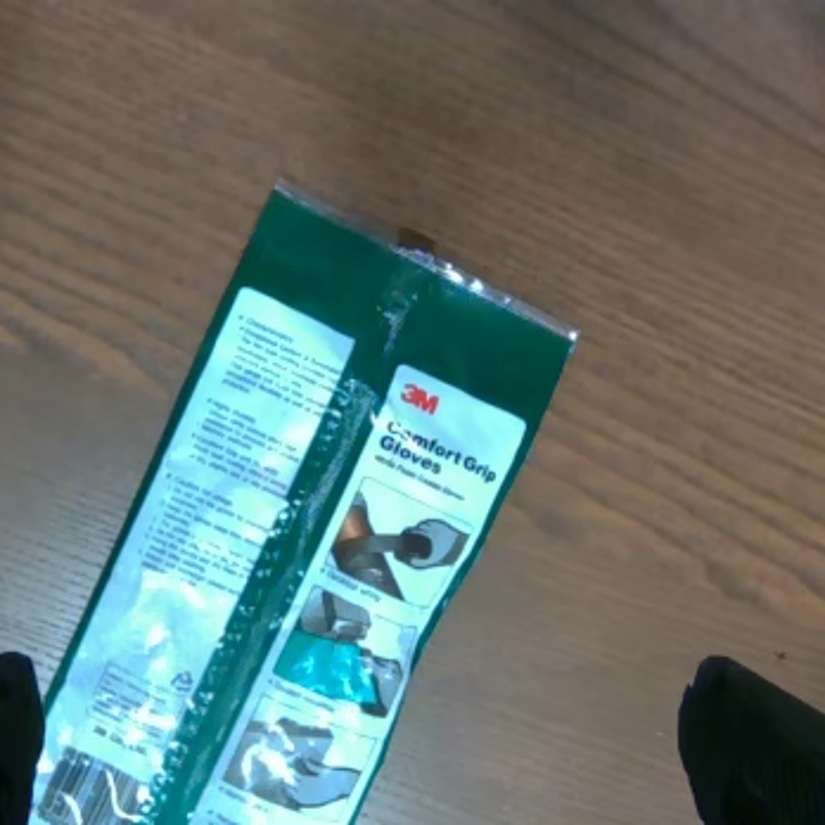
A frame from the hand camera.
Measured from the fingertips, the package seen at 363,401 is 21.6 centimetres away.
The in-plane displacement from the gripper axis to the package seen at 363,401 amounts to 0.3 centimetres right and 5.3 centimetres down.
